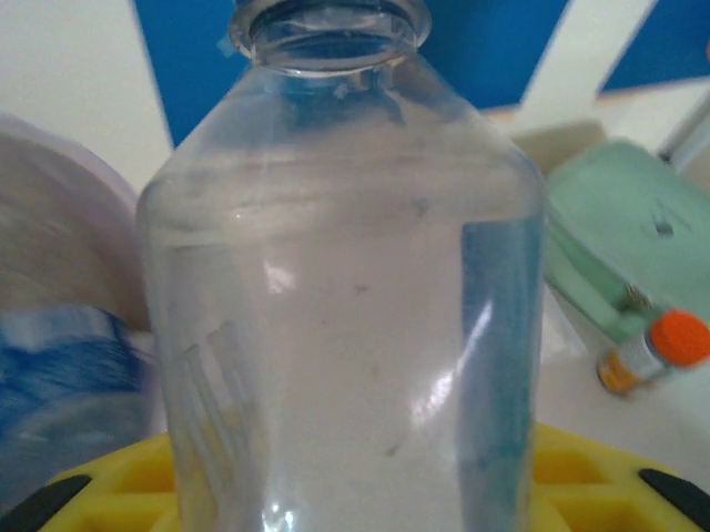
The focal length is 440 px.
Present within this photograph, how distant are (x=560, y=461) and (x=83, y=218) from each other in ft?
0.715

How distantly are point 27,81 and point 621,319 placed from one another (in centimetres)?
59.3

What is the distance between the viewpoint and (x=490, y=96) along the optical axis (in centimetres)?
51.6

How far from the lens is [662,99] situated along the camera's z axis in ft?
2.146

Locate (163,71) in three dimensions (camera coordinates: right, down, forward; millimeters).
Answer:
(-156, -158, 352)

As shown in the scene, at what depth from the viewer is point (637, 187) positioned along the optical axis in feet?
1.788

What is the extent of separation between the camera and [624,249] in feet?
1.584

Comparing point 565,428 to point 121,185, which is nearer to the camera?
point 121,185

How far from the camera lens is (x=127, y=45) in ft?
1.072

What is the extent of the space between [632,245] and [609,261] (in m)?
0.047

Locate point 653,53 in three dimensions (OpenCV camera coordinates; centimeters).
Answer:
(38.9, -27.6, 56.3)

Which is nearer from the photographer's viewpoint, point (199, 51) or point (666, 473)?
point (666, 473)

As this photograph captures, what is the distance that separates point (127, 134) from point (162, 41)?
0.305 feet

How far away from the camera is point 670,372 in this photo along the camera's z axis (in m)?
0.411

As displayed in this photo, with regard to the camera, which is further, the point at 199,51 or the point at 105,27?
the point at 199,51

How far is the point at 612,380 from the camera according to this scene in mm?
465

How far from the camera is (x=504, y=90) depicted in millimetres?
515

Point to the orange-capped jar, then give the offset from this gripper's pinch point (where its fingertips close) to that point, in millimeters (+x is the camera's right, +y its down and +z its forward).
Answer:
(656,349), offset (283, 45, 315)
